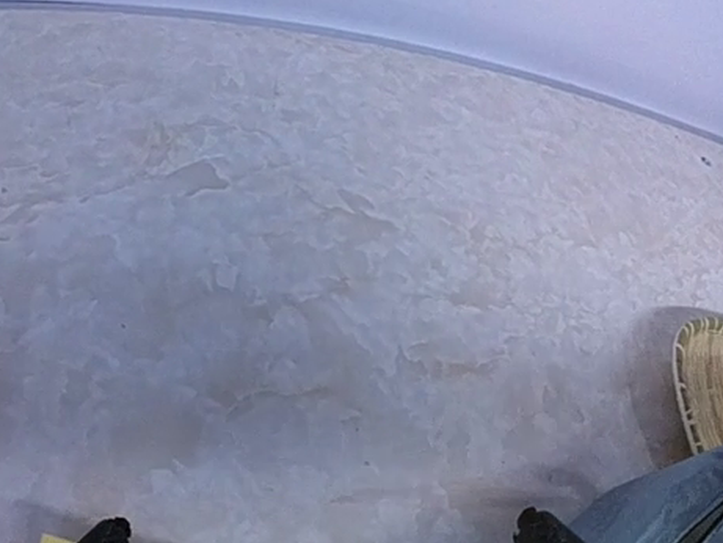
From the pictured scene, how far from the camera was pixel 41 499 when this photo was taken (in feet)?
0.763

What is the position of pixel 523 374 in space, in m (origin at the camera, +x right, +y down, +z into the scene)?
(0.111, 0.070, 0.365)

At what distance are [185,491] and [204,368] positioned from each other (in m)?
0.071

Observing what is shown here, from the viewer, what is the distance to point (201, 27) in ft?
1.464

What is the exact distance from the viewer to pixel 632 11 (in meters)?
0.528

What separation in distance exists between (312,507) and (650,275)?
36.7 cm

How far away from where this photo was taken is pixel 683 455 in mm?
373

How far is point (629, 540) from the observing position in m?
0.228

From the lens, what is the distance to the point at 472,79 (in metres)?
0.528

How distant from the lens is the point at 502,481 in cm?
32.0

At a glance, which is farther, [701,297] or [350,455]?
[701,297]

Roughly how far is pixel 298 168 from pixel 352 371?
15.6cm

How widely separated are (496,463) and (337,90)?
1.047ft

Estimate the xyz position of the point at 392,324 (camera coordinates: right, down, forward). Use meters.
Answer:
(0.020, 0.033, 0.353)

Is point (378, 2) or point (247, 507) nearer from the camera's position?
point (247, 507)

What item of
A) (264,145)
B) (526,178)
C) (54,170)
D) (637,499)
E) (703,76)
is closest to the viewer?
(637,499)

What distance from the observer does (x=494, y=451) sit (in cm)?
32.8

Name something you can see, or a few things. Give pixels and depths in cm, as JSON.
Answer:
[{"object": "pouch", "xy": [664, 539], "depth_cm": 23.1}]
